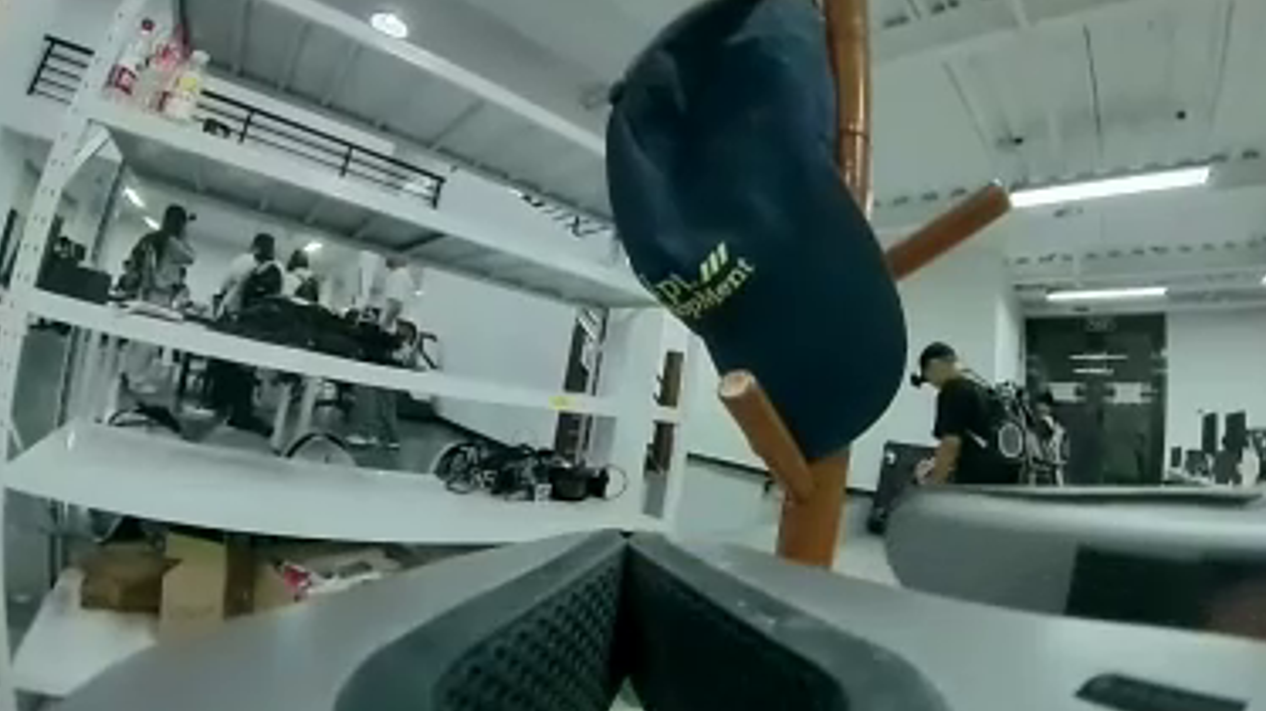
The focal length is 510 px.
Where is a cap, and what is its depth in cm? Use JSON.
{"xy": [743, 231], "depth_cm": 22.6}
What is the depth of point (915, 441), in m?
4.19
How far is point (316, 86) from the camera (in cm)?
143.2
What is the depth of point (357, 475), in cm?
149.8
